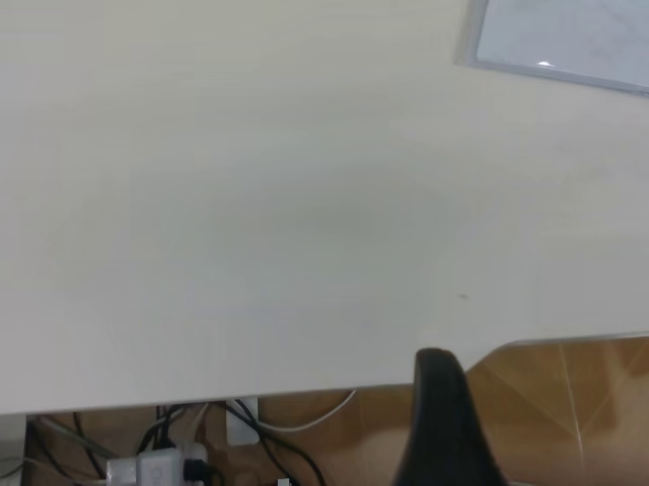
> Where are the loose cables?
They are on the floor beyond the edge of the white surface, at the bottom left of the view.
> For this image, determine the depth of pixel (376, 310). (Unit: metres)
0.479
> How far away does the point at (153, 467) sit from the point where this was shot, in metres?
1.143
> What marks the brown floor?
Thin, pale straight lines cross it, some of them diagonal.
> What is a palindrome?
It is a word or phrase that reads the same forwards and backwards, such as "level".
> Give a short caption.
Nearly empty white tabletop from above
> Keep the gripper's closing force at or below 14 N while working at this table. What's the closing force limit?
14 N
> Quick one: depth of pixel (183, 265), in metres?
0.490
